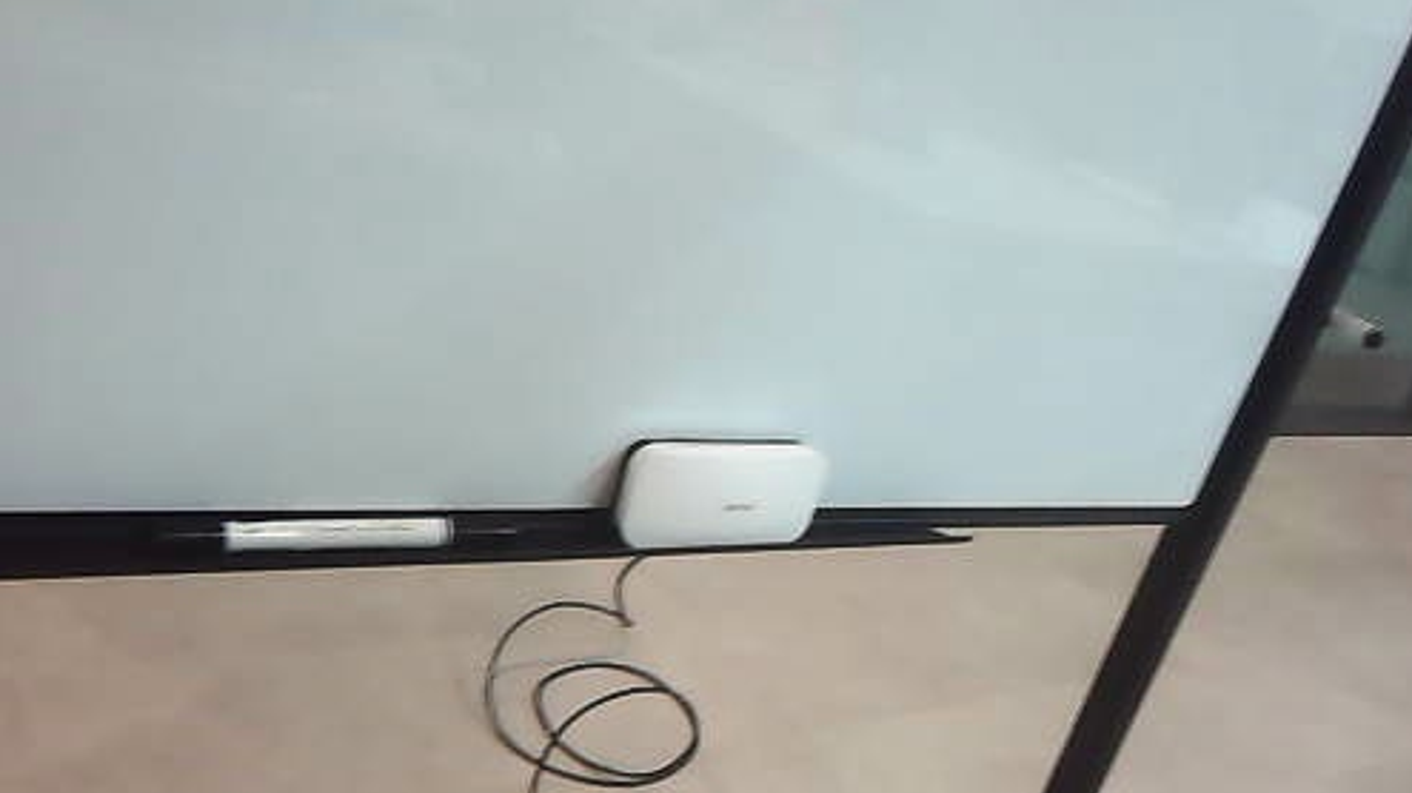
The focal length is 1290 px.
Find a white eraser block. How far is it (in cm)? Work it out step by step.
Pixel: (686, 492)
Edge pixels: (721, 443), (721, 546)
Apparent size = 546 - 443 = 103 px
Actual size ≈ 6.2 cm
Depth = focal length · actual size / apparent size = 1290 · 6.2 / 103 = 77.7 cm
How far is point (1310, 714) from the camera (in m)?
2.349
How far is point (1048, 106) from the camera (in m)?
0.756
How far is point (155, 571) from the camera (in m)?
0.581
